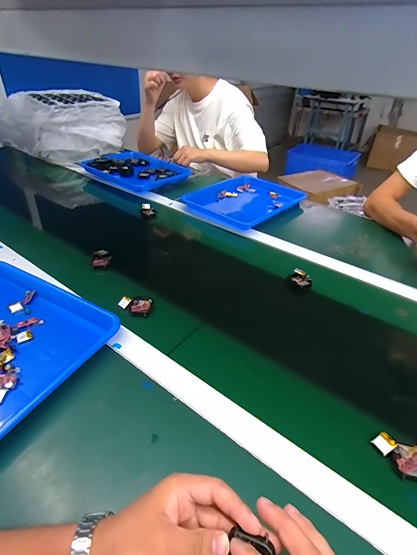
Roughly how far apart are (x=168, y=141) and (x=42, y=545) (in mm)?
1269

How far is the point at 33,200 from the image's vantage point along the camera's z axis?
145.0 cm

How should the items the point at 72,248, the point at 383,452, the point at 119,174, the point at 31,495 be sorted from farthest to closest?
1. the point at 72,248
2. the point at 119,174
3. the point at 383,452
4. the point at 31,495

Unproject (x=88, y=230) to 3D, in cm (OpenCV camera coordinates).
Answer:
(-65.9, -25.9, 174.6)

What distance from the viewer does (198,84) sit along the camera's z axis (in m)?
1.140

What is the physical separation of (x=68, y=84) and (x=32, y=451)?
4.264ft

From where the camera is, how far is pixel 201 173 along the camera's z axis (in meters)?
1.062

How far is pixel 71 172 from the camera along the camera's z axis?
3.880ft

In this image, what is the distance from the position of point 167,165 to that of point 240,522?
104.0 cm

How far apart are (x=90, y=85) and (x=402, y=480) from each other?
1.562 meters

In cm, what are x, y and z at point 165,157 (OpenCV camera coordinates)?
(-15.8, -44.2, 116.4)

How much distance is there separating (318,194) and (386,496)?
1.976m

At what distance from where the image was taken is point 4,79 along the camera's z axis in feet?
3.536

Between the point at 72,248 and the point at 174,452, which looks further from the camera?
the point at 72,248

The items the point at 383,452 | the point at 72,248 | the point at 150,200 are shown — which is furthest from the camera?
the point at 72,248

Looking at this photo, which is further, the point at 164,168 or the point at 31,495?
the point at 164,168

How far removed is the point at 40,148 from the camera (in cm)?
109.8

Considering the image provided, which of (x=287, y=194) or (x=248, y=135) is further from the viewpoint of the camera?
(x=248, y=135)

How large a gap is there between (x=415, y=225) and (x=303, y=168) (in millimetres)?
2036

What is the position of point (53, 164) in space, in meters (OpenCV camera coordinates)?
(-0.550, -0.402, 1.128)

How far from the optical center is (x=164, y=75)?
1002mm

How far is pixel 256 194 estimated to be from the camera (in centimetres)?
100.5

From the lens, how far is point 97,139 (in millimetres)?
1194
